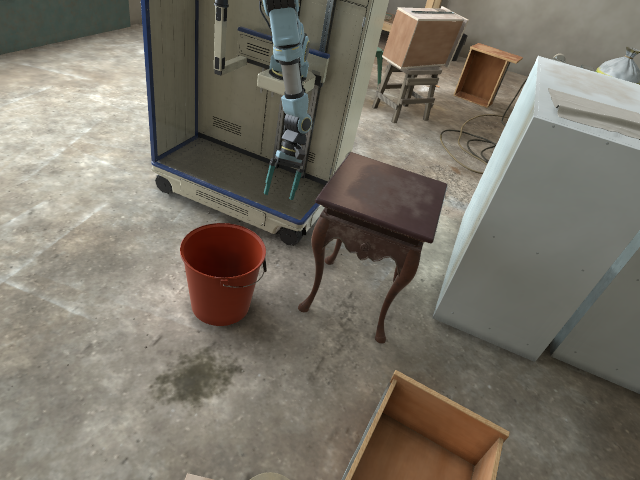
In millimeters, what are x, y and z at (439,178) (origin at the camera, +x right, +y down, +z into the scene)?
(734, -378, 2720)

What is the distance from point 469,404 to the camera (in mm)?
1491

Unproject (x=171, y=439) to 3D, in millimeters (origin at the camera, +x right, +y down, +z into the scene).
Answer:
(-412, 554, 1230)

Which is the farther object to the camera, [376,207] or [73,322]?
[73,322]

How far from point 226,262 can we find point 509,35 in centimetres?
467.4

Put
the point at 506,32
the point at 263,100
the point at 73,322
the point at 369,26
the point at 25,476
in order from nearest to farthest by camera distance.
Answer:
the point at 25,476, the point at 73,322, the point at 369,26, the point at 263,100, the point at 506,32

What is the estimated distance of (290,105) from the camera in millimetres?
1362

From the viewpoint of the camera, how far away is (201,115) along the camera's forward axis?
2.17m

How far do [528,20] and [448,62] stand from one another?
7.302 feet

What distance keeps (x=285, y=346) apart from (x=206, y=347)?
267 mm

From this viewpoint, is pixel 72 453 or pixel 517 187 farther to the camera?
pixel 517 187

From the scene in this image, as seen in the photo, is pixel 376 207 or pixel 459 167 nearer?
pixel 376 207

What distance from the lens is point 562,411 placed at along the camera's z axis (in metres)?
1.54

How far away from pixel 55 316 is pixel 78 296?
0.10 meters

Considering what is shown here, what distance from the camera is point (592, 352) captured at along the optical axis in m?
1.65

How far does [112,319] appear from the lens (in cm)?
150.2

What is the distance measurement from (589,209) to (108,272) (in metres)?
1.65

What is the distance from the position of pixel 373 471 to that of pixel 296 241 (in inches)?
38.24

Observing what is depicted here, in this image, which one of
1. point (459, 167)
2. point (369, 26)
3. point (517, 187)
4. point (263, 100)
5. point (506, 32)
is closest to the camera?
point (517, 187)

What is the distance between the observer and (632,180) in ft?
4.04

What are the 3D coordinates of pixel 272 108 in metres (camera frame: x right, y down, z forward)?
(-0.214, -0.592, 1.992)

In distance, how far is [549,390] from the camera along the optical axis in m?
1.60

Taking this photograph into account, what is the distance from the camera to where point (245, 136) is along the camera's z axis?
2.13m
